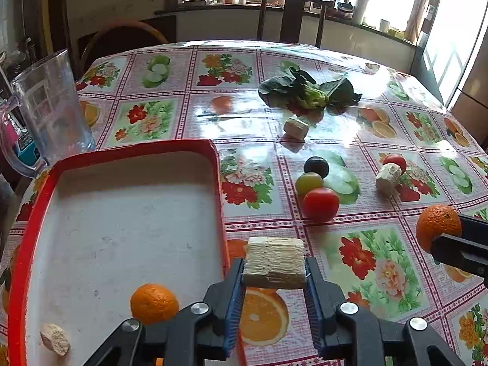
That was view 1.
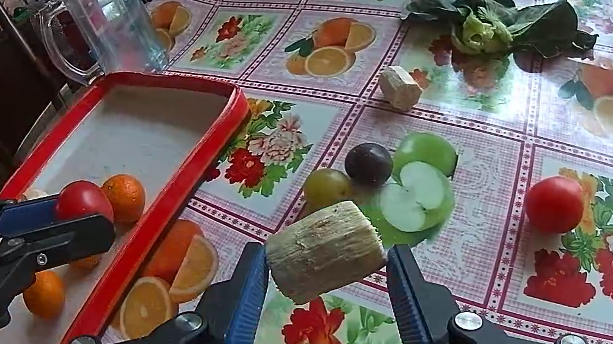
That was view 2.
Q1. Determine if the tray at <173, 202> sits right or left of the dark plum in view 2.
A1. Left

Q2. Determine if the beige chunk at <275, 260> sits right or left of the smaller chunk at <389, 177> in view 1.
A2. Left

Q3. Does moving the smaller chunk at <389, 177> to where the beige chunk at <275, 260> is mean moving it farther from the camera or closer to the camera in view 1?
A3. Closer

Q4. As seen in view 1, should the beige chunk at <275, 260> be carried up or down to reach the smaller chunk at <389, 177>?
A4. Up

